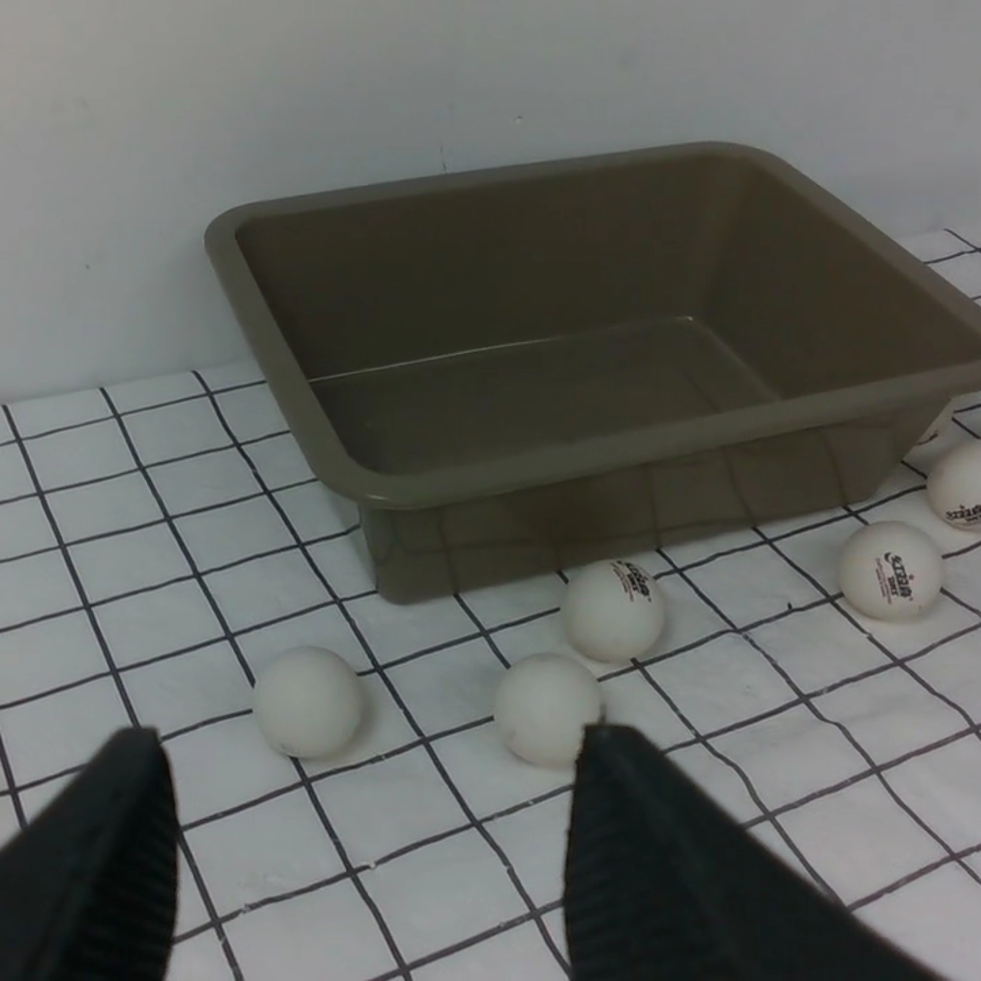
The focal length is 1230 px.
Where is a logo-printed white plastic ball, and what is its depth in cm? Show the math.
Pixel: (978, 485)
Edge pixels: (976, 440), (976, 529)
Apparent span = 529 - 440 = 89 px
Actual span ≈ 3.9 cm
Depth = focal length × actual span / apparent span = 1230 × 3.9 / 89 = 53.9 cm
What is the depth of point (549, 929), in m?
0.40
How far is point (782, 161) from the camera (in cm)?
64.2
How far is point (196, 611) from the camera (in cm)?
50.8
